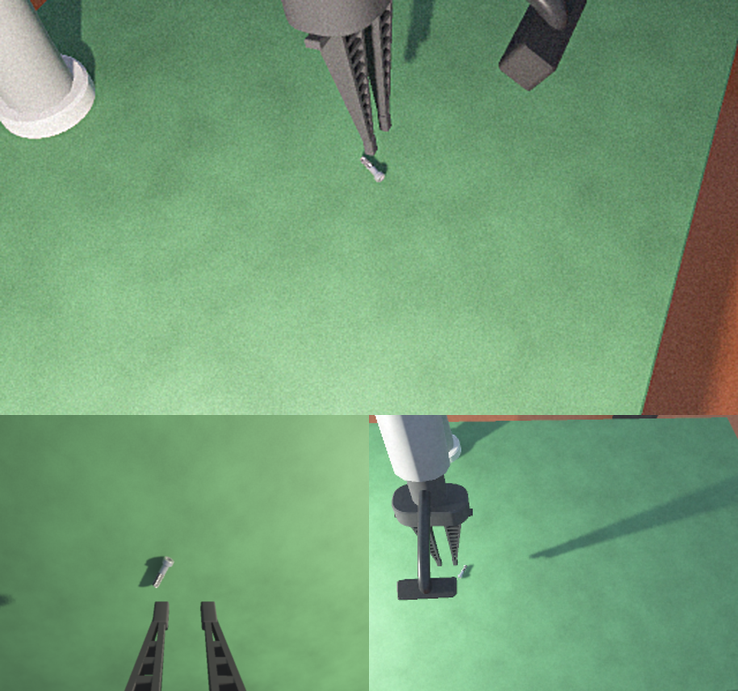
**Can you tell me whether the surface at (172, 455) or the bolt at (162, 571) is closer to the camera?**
The surface at (172, 455).

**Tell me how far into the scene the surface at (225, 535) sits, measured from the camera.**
About 212 mm.

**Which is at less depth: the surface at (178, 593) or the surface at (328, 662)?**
The surface at (178, 593).

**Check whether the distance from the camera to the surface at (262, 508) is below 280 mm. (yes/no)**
Yes.

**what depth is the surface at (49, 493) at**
About 189 mm.

